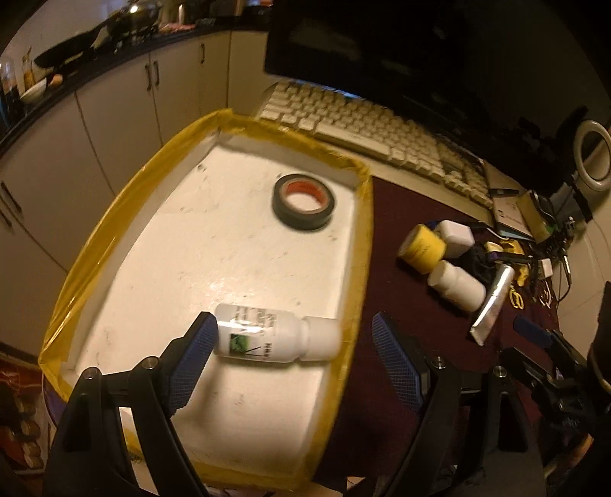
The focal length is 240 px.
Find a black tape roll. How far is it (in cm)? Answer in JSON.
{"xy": [296, 218], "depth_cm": 20.0}
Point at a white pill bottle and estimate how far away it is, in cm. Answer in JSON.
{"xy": [253, 333], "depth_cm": 12.3}
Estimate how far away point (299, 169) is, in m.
0.248
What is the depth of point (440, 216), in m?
0.271
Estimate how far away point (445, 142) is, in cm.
32.2
